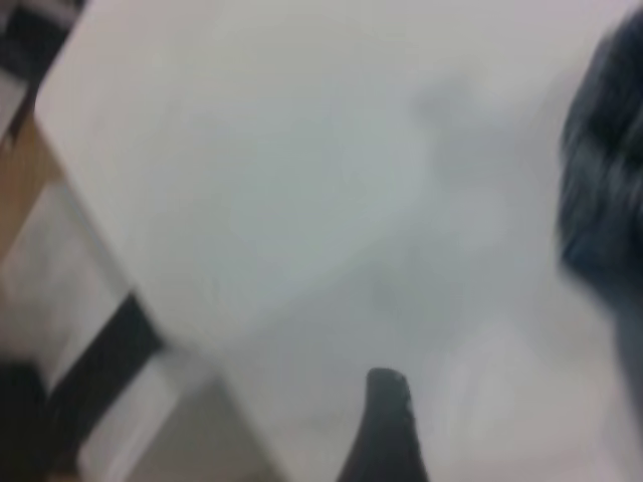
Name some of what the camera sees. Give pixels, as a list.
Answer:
- pants [608,160]

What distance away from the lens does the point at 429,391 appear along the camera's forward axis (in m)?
0.362
